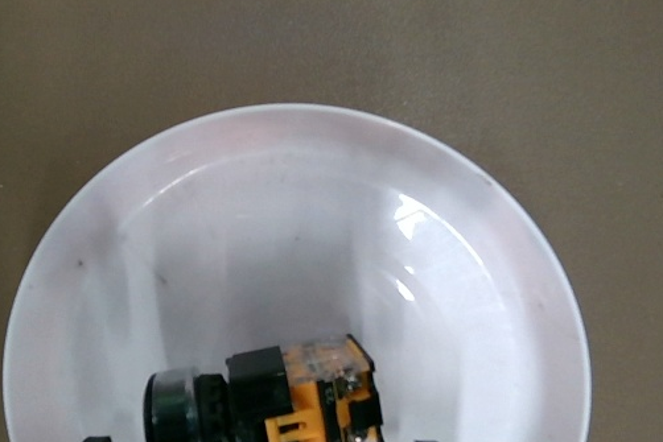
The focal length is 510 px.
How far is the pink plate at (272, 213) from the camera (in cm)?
15.7
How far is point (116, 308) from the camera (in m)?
0.173
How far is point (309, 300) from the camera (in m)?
0.174
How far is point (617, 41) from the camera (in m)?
0.160
